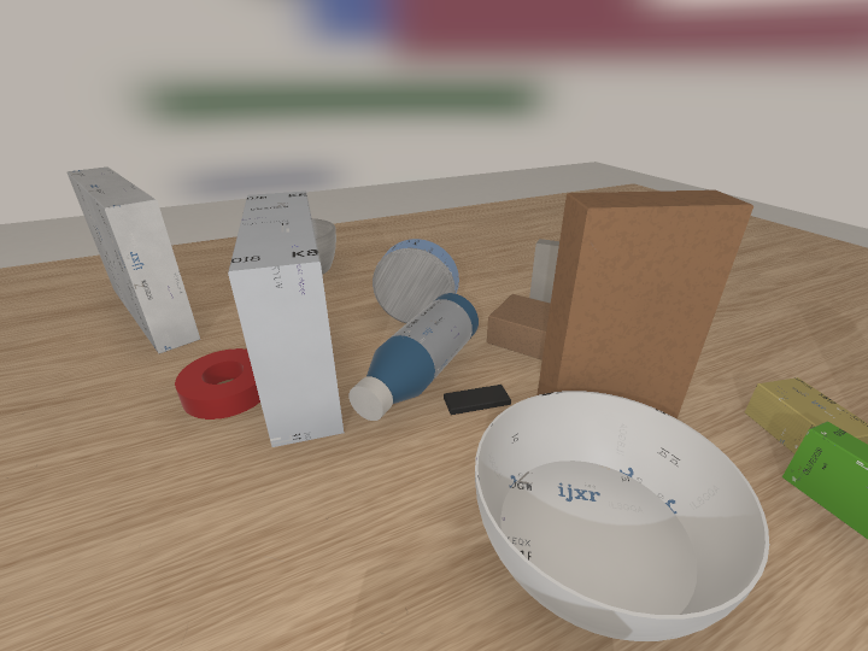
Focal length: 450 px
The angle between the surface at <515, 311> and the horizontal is 0 deg.
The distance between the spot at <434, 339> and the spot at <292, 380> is 0.118 meters.
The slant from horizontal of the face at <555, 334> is 90 deg.
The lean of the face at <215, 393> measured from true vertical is 88 deg.
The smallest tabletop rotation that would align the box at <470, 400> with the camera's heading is 76 deg.
